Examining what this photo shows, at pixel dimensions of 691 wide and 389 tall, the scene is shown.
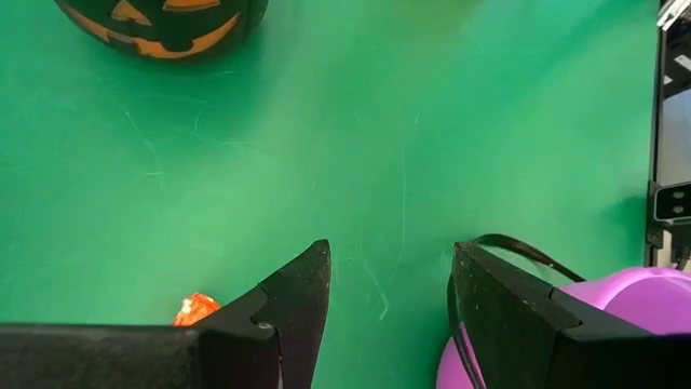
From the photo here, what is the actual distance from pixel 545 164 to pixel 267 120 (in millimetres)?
290

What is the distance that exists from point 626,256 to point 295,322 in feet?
1.42

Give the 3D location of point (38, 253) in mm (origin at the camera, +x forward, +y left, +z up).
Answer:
(216, 194, -34)

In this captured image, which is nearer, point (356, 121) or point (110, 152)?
point (110, 152)

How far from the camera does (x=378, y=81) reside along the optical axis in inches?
12.97

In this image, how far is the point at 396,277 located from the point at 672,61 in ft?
2.41

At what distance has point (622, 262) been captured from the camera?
0.37 m

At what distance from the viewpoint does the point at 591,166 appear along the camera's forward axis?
390 mm

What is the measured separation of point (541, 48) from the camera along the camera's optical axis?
1.368 feet

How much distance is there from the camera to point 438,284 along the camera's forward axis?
0.29 metres

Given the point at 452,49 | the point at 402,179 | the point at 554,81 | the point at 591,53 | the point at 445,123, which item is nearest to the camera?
the point at 402,179

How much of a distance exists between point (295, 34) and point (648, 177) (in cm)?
43.9

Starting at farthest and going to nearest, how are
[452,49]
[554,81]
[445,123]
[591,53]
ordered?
[591,53]
[554,81]
[452,49]
[445,123]

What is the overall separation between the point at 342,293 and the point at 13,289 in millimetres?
206

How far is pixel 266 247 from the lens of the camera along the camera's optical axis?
0.850ft

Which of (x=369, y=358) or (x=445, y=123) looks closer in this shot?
(x=369, y=358)

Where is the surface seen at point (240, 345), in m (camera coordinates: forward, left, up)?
(0.046, 0.014, -0.019)

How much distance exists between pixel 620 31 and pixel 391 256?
18.89 inches

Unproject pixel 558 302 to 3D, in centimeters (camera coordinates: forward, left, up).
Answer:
(6.6, -4.0, -2.0)

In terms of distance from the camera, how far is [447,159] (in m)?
0.33

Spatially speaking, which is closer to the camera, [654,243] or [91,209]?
[91,209]

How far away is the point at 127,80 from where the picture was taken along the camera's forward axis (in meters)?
0.26

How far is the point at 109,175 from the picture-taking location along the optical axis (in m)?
0.24
